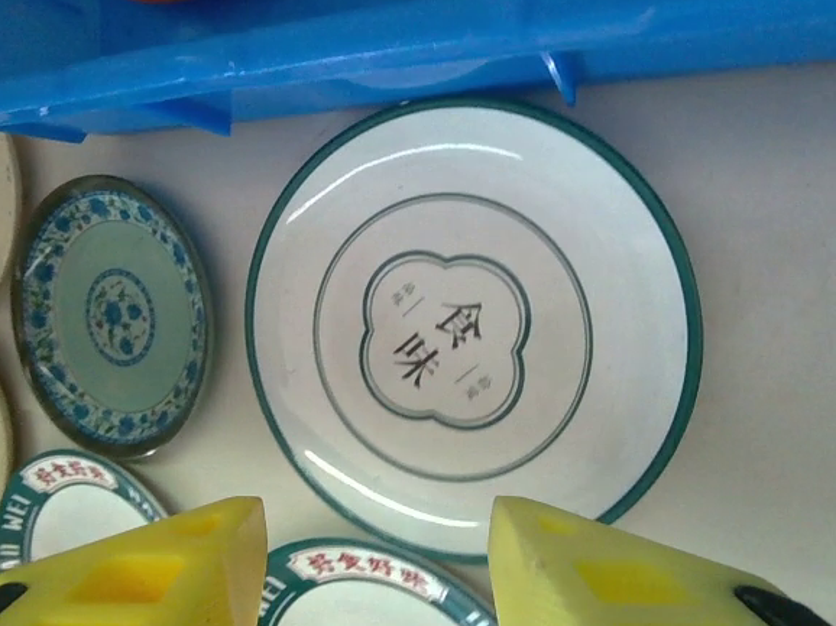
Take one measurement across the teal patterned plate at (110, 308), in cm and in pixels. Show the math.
Actual size ≈ 15.0 cm
Edges: (112, 178), (112, 454)
Size in the image = 454 − 178 = 276 px
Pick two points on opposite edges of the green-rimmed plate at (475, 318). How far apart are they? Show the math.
Actual size ≈ 18.0 cm
Edges: (257, 390), (687, 257)
Size in the image = √((687 − 257)² + (390 − 257)²) = 450 px
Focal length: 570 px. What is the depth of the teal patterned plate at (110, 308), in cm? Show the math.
Depth = focal length × actual size ÷ size in the image = 570 × 15.0 ÷ 276 = 31.0 cm
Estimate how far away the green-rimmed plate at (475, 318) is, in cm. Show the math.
Depth = focal length × actual size ÷ size in the image = 570 × 18.0 ÷ 450 = 22.8 cm
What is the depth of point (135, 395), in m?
0.314
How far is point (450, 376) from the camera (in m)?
0.235
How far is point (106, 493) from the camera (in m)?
0.329
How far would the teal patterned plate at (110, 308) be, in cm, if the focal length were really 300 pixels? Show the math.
Depth = focal length × actual size ÷ size in the image = 300 × 15.0 ÷ 276 = 16.3 cm
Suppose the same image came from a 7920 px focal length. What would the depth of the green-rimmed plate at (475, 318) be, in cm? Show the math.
Depth = focal length × actual size ÷ size in the image = 7920 × 18.0 ÷ 450 = 316.8 cm
